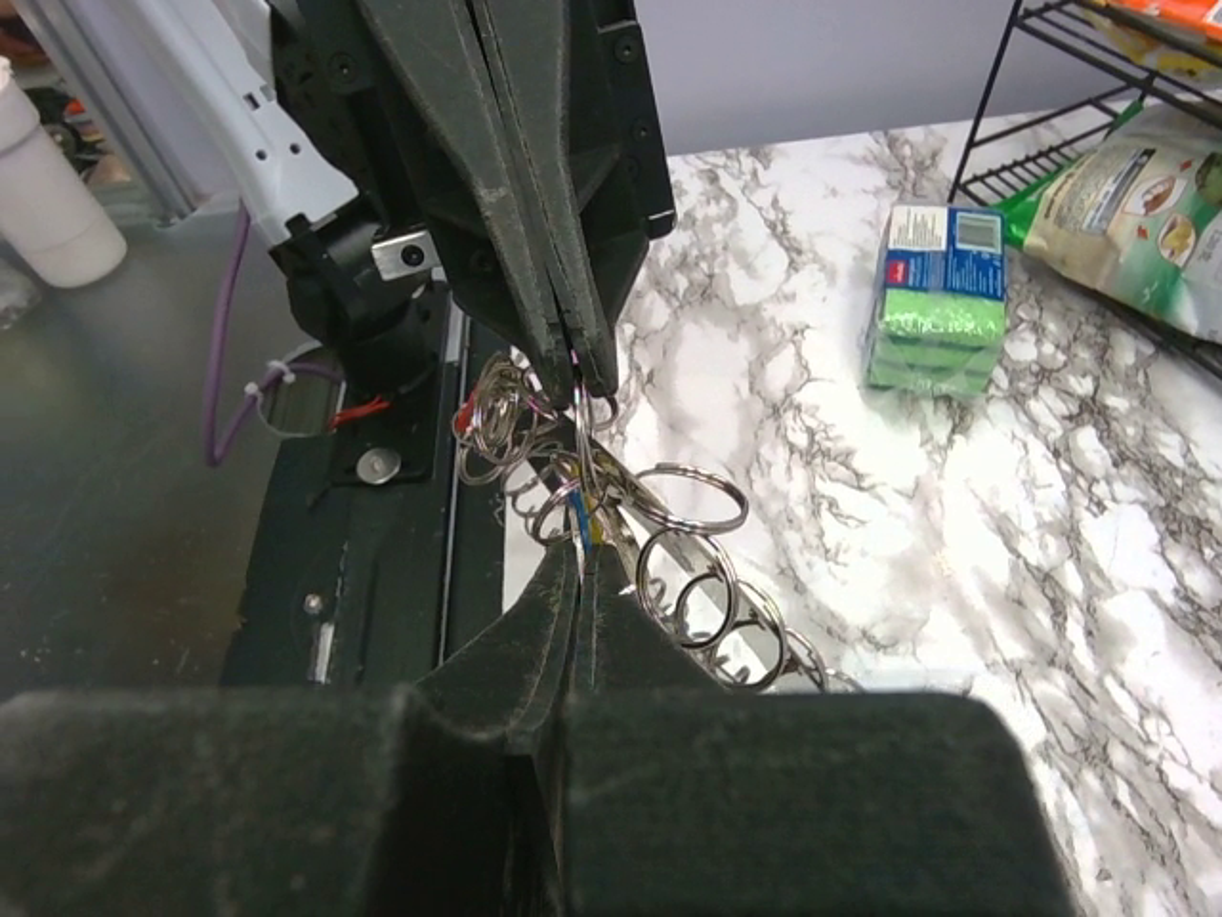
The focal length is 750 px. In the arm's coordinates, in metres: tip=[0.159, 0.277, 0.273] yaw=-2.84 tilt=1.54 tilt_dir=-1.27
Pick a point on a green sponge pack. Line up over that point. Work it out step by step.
Green sponge pack: at (936, 335)
Going straight down, the gripper lands at: (643, 844)
Gap right in the image ~ 0.190 m
Gap up in the image ~ 0.264 m
Image right, in the arm's axes = (cos(yaw), sin(yaw)) = (cos(-2.84), sin(-2.84)) = (-0.955, -0.297)
Image up, in the arm's axes = (-sin(yaw), cos(yaw)) = (0.297, -0.955)
Move = gap right * image right + gap up * image up = 0.190 * (-0.955, -0.297) + 0.264 * (0.297, -0.955) = (-0.103, -0.309) m
Target = tip + move = (0.159, 0.277) + (-0.103, -0.309) = (0.056, -0.032) m
Length of the move = sqrt((-0.103)**2 + (-0.309)**2) = 0.326 m
Lined up before the move (within 0.02 m)? 0.326 >= 0.02, so no
